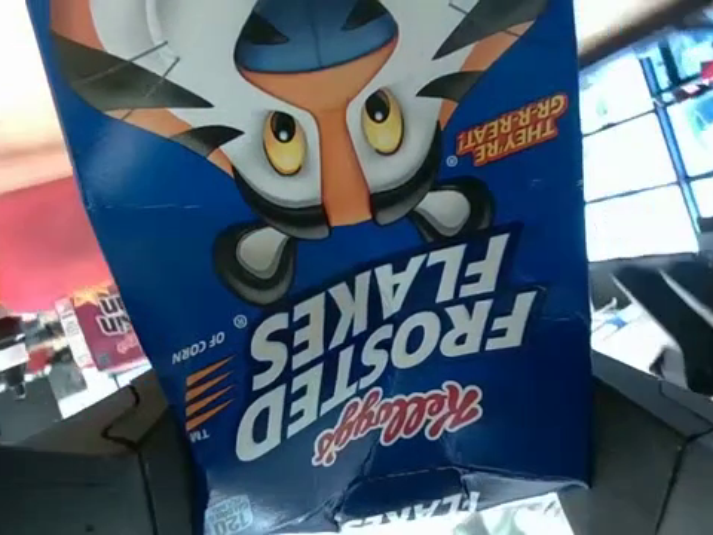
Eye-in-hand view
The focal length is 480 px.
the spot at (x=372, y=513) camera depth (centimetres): 8.4
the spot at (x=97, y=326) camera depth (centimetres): 32.7
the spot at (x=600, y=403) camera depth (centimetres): 7.5
